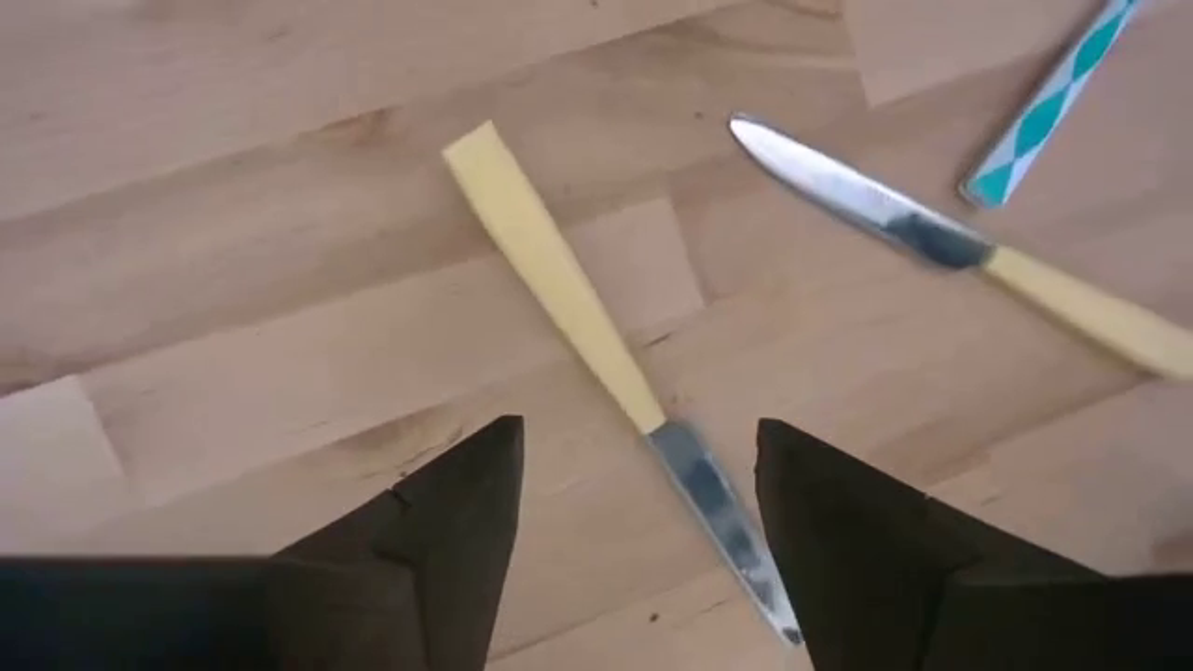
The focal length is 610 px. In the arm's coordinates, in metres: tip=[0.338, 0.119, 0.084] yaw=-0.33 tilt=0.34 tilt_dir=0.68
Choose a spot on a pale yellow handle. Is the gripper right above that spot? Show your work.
Pale yellow handle: pixel (507, 204)
Going straight down, the gripper lands at: (570, 373)
Gap right in the image ≈ -0.021 m
Gap up in the image ≈ 0.053 m
Image right, in the arm's axes = (cos(yaw), sin(yaw)) = (cos(-0.33), sin(-0.33)) = (0.946, -0.324)
Image up, in the arm's axes = (-sin(yaw), cos(yaw)) = (0.324, 0.946)
Move = gap right × image right + gap up × image up = -0.021 × (0.946, -0.324) + 0.053 × (0.324, 0.946) = (-0.003, 0.057) m
Target = tip + move = (0.338, 0.119) + (-0.003, 0.057) = (0.335, 0.176) m
Length of the move = √((-0.003)² + 0.057²) = 0.057 m
Lined up (within 0.02 m)? 0.057 ≥ 0.02, so no
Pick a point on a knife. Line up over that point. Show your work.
Knife: pixel (1132, 332)
Going straight down, the gripper lands at: (570, 373)
Gap right in the image ≈ 0.221 m
Gap up in the image ≈ 0.012 m
Image right, in the arm's axes = (cos(yaw), sin(yaw)) = (cos(-0.33), sin(-0.33)) = (0.946, -0.324)
Image up, in the arm's axes = (-sin(yaw), cos(yaw)) = (0.324, 0.946)
Move = gap right × image right + gap up × image up = 0.221 × (0.946, -0.324) + 0.012 × (0.324, 0.946) = (0.213, -0.060) m
Target = tip + move = (0.338, 0.119) + (0.213, -0.060) = (0.551, 0.059) m
Length of the move = √(0.213² + (-0.060)²) = 0.221 m
Lined up before moving (within 0.02 m)? 0.221 ≥ 0.02, so no
